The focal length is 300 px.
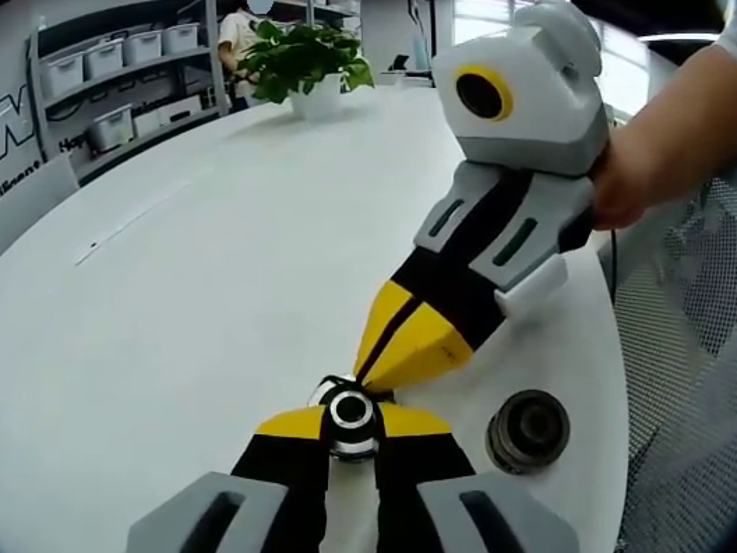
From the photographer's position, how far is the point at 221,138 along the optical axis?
63.7cm

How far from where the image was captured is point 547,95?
0.080 metres

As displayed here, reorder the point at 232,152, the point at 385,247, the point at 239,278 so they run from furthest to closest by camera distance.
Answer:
1. the point at 232,152
2. the point at 385,247
3. the point at 239,278

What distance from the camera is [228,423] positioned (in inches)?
5.19

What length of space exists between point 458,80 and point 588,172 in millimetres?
70

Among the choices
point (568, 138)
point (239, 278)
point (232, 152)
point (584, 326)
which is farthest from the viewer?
point (232, 152)

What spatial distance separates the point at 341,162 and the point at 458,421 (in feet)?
1.236

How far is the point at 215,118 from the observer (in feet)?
6.645

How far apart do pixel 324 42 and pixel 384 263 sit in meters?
0.662

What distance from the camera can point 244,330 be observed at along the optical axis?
18.2 centimetres

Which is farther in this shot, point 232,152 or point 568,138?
point 232,152

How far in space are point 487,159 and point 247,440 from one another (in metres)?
0.190

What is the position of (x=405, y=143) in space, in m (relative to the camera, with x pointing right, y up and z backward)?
(0.066, 0.236, -0.486)

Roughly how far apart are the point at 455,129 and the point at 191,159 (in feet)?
1.970

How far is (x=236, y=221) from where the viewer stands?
11.53 inches

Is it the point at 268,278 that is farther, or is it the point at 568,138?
the point at 268,278

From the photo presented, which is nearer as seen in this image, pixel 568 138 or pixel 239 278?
pixel 568 138

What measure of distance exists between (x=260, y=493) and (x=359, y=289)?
0.164 metres

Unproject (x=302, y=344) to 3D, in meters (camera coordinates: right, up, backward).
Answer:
(-0.040, -0.041, -0.174)

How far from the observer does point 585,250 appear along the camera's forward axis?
0.799 feet

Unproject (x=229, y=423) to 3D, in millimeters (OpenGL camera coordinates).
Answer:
(-74, -79, -132)

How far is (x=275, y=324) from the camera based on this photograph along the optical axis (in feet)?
0.610

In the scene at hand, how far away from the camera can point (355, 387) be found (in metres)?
0.130
